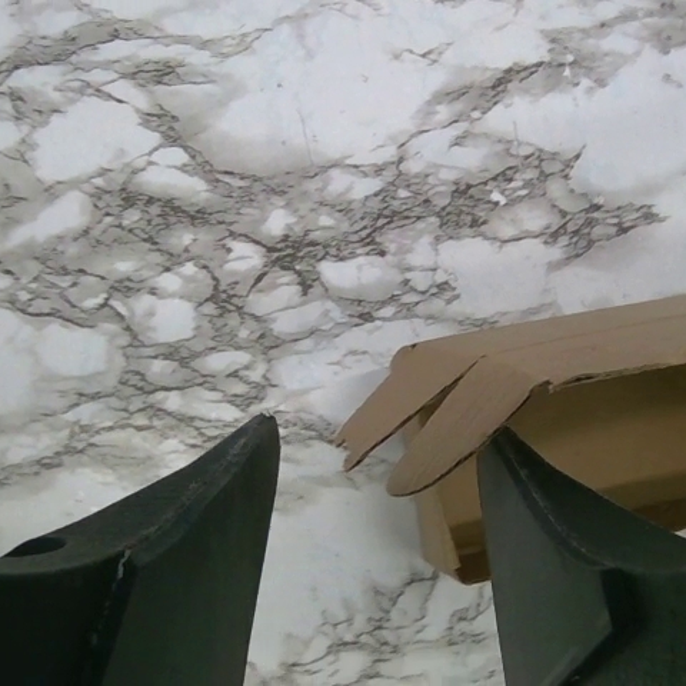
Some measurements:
How far off is the box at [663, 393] from the hand's fingertips, in mm? Format: JSON
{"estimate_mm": 210}
